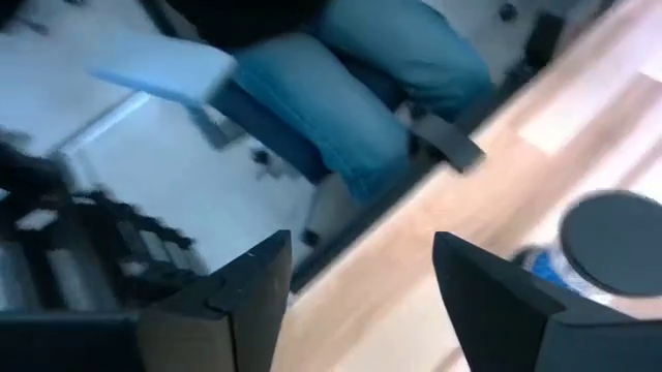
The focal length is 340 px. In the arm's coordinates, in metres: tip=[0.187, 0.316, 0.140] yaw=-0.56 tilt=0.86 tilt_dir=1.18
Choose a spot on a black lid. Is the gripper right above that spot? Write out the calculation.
Black lid: at (612, 223)
Spot straight below the gripper: (387, 308)
Offset right in the picture ≈ 0.102 m
Offset up in the picture ≈ 0.018 m
Picture right, in the arm's axes = (cos(yaw), sin(yaw)) = (cos(-0.56), sin(-0.56)) = (0.847, -0.531)
Picture up, in the arm's axes = (-sin(yaw), cos(yaw)) = (0.531, 0.847)
Move = offset right * picture right + offset up * picture up = 0.102 * (0.847, -0.531) + 0.018 * (0.531, 0.847) = (0.096, -0.039) m
New position = tip + move = (0.187, 0.316) + (0.096, -0.039) = (0.283, 0.277) m
Distance to move = sqrt(0.096^2 + (-0.039)^2) = 0.104 m
Lined up (within 0.02 m)? 0.104 >= 0.02, so no
